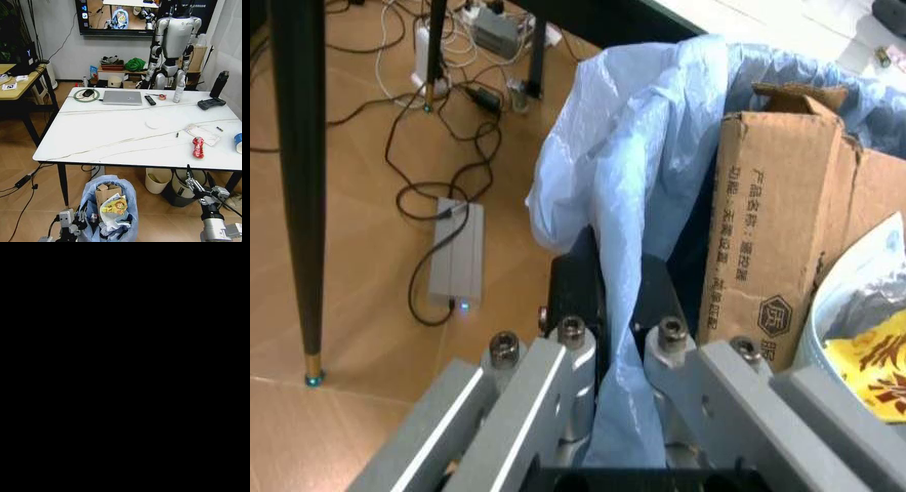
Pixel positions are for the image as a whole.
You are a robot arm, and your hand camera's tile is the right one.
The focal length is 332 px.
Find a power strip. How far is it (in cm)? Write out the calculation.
Location: (455, 255)
Endpoints: (436, 250), (482, 254)
Apparent size = sqrt((482 - 436)^2 + (254 - 250)^2) = 46 px
Real size: about 12.4 cm
Depth = focal length * real size / apparent size = 332 * 12.4 / 46 = 89.5 cm
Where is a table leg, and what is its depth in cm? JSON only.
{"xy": [296, 185], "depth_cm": 42.4}
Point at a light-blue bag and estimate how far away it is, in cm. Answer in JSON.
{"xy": [629, 154], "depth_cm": 10.5}
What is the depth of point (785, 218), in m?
0.120
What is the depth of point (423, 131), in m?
1.108
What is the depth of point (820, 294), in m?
0.118
